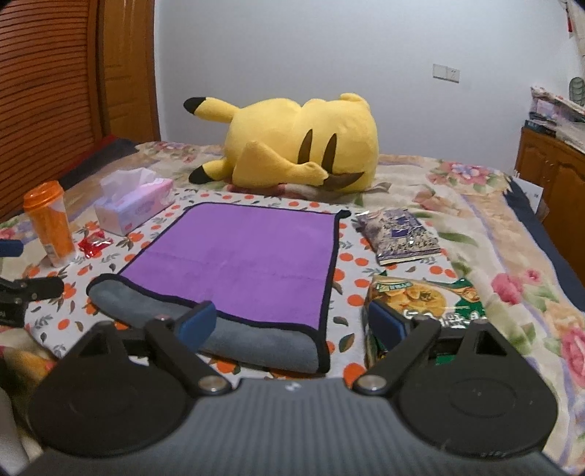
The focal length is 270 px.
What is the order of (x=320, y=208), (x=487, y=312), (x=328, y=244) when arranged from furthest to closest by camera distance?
(x=320, y=208) > (x=328, y=244) > (x=487, y=312)

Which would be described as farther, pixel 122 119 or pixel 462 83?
pixel 122 119

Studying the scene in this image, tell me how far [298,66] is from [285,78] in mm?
114

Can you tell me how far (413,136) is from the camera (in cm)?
144.3

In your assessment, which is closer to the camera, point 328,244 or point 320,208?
point 328,244

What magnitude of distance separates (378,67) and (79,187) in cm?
155.8

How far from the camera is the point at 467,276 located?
35.9 cm

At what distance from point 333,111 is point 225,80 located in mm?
1338

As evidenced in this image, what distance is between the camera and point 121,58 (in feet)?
3.915

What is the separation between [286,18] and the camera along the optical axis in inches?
48.27

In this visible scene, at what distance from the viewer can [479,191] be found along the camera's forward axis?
0.680m

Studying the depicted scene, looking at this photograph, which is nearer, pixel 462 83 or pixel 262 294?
pixel 262 294

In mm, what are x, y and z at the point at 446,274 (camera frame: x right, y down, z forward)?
(225, 50, 352)

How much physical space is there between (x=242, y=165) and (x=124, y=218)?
27.2cm

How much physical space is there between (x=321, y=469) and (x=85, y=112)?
1.145 m

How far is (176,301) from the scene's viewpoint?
0.944 feet

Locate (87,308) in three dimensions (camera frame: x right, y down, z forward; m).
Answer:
(-0.274, 0.089, 0.274)

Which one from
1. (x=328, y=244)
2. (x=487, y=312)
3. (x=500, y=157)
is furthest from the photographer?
(x=500, y=157)

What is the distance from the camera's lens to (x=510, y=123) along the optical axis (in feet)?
3.869

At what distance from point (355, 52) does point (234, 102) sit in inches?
32.97

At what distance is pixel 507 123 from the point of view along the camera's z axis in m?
1.188

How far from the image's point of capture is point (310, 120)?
1.914 feet

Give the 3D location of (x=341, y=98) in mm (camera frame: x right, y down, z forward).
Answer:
(122, -362, 616)
